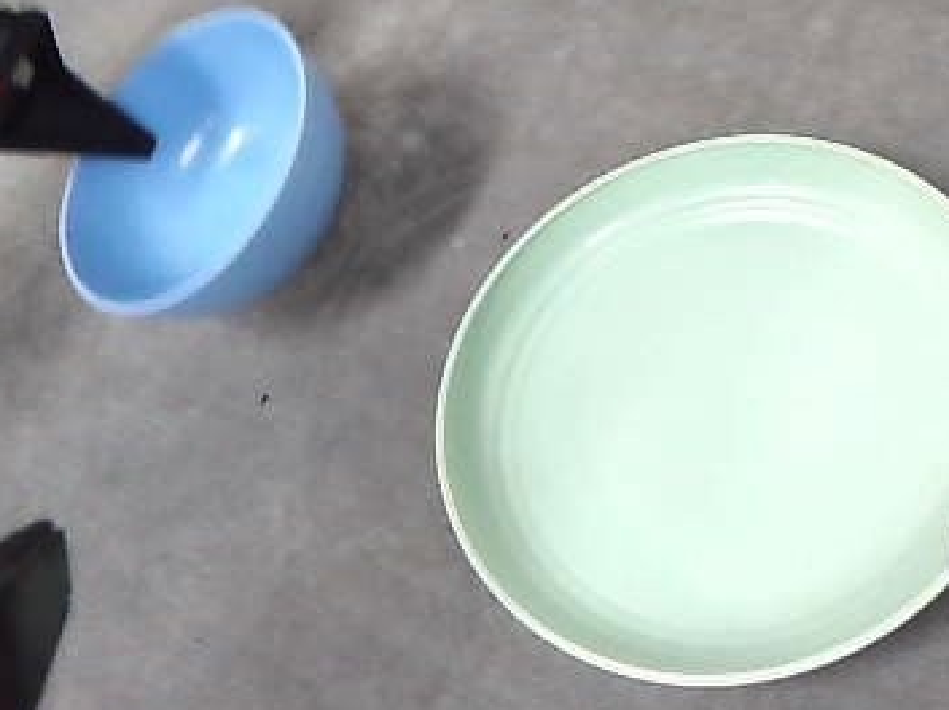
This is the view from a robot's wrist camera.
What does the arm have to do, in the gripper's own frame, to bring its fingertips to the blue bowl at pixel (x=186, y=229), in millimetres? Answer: Left by 145 mm / down by 110 mm / forward by 408 mm
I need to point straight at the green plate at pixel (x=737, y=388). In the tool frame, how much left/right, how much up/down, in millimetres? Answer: Right by 78 mm / down by 119 mm
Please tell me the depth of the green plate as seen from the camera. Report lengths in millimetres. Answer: 418 mm
